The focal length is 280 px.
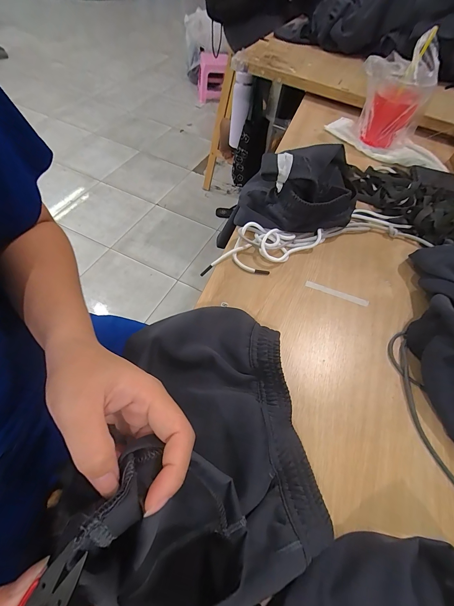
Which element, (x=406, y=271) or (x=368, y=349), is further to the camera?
(x=406, y=271)

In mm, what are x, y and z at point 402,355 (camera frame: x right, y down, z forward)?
(244, 73, 390)

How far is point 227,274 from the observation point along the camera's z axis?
446 millimetres

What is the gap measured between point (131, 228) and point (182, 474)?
61.13 inches

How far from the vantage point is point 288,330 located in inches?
15.75

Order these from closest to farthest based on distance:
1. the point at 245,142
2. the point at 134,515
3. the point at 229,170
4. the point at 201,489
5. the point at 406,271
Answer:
1. the point at 134,515
2. the point at 201,489
3. the point at 406,271
4. the point at 245,142
5. the point at 229,170

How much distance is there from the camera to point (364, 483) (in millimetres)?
303

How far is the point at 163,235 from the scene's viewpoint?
155.5 cm

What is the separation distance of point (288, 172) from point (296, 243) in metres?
0.115

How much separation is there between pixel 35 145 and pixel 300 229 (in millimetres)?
380

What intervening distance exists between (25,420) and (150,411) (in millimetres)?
201

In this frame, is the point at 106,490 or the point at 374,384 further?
the point at 374,384

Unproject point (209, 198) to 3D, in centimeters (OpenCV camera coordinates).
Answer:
(-10.8, -64.7, 174.4)

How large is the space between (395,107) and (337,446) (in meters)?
0.702

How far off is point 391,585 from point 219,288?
13.81 inches

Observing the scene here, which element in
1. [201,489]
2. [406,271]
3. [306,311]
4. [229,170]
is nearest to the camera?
[201,489]

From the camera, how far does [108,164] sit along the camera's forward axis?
1.870m

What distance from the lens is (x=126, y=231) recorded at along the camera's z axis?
5.037ft

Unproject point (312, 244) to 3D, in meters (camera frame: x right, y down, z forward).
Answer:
(0.148, -0.100, 0.483)

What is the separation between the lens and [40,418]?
29.8cm

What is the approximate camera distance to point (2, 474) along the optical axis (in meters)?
0.282

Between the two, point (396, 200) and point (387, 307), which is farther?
point (396, 200)

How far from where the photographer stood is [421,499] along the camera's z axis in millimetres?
297
